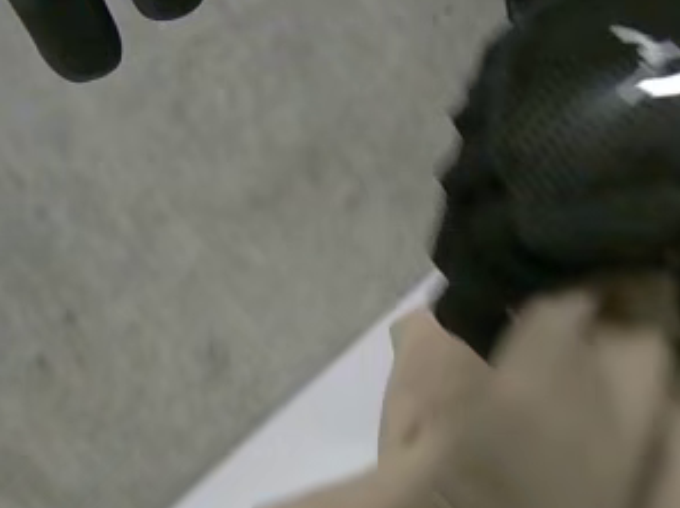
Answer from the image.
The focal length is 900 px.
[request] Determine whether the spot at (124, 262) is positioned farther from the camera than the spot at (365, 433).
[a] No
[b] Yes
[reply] [b] Yes
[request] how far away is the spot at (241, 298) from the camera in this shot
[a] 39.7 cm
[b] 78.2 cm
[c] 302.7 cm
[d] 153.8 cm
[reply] [b] 78.2 cm
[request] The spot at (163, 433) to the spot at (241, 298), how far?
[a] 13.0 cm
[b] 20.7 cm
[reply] [a] 13.0 cm
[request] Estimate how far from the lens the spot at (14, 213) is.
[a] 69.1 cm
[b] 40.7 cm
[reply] [a] 69.1 cm
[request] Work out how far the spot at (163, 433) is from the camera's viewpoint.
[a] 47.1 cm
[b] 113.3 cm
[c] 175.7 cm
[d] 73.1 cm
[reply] [d] 73.1 cm
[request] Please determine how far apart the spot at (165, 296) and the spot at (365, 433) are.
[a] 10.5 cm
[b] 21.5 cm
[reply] [b] 21.5 cm
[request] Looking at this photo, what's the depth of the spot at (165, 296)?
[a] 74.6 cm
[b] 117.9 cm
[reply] [a] 74.6 cm
